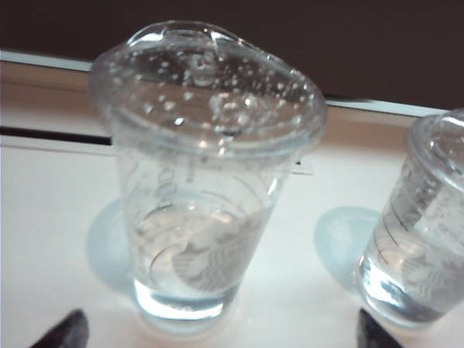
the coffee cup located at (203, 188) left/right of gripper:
left
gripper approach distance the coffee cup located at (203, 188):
5.1cm
